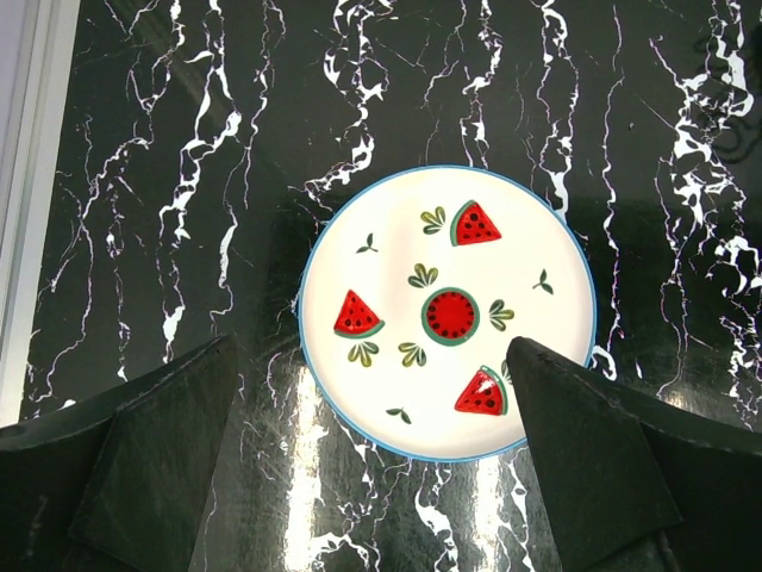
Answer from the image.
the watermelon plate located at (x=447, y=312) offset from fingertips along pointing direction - 123 millimetres
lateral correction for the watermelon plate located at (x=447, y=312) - right
